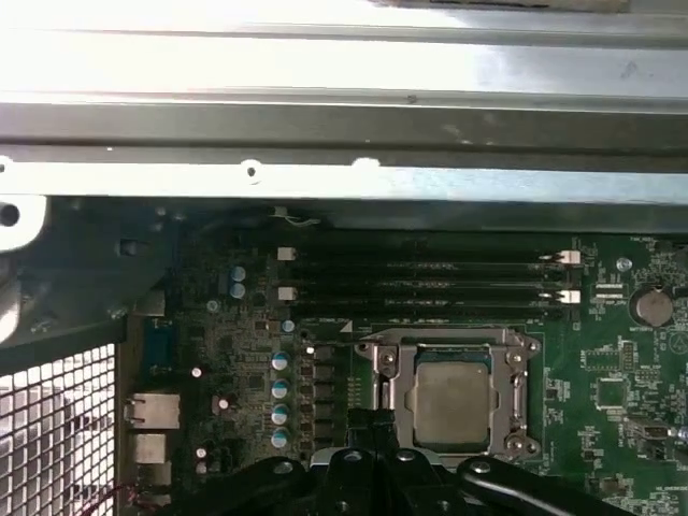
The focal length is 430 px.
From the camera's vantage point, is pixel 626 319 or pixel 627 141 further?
pixel 626 319

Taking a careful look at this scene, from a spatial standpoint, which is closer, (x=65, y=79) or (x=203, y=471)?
(x=203, y=471)

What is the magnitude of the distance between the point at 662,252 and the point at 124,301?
27.7 cm

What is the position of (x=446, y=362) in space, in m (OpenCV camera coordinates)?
(0.056, 0.053, 0.226)

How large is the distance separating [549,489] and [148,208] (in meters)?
0.151

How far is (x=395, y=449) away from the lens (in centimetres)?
12.1

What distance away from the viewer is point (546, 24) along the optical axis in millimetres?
264

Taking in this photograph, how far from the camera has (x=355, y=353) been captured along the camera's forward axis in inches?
9.17

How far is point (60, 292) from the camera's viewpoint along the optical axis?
121mm

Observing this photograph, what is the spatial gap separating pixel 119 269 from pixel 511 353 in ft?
0.630

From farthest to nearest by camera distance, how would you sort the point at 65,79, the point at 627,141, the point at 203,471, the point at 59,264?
the point at 65,79
the point at 203,471
the point at 59,264
the point at 627,141

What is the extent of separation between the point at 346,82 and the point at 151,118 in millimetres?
200

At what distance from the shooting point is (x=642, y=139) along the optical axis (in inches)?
3.37

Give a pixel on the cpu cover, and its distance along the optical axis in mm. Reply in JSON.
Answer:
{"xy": [516, 371], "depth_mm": 231}

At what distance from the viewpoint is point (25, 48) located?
0.840 ft

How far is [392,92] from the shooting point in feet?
0.862

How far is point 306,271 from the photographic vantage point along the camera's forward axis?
0.230m

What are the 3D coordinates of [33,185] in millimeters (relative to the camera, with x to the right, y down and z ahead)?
(-62, -16, 85)
